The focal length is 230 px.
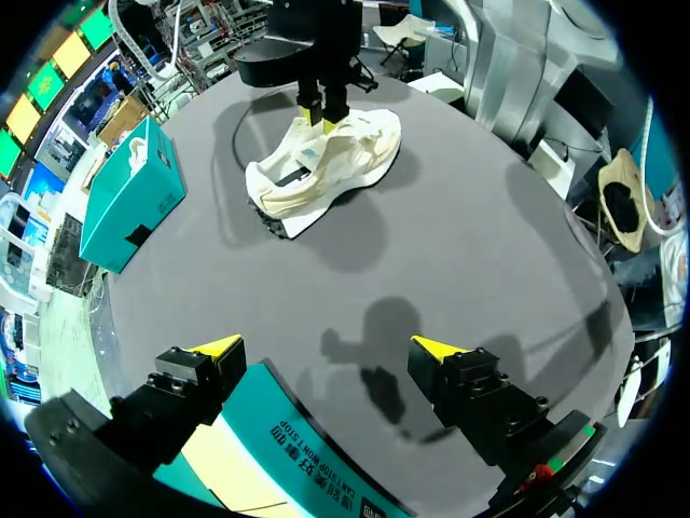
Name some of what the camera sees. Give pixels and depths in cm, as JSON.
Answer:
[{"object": "shoe", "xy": [325, 162], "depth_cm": 27.7}]

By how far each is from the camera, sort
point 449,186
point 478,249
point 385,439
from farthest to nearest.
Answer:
point 449,186, point 478,249, point 385,439

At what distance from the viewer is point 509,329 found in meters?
0.248

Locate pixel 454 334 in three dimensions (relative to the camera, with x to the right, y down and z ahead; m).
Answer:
(0.155, 0.100, 0.263)

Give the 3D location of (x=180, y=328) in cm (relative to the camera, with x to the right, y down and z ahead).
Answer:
(-27.8, 12.4, 32.1)

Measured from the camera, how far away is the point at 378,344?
0.275 metres

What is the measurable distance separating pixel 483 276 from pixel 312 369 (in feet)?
0.892

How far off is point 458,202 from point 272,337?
0.350 m

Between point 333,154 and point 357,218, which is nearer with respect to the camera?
point 333,154

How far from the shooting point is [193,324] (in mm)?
320

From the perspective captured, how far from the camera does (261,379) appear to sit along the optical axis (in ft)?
0.821

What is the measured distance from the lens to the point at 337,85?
0.191 meters

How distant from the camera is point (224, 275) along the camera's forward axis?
0.341m

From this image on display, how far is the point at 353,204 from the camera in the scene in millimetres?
348

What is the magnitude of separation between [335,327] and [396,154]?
307mm

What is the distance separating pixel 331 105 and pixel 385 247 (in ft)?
0.662

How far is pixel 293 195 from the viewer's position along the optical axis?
28.7cm
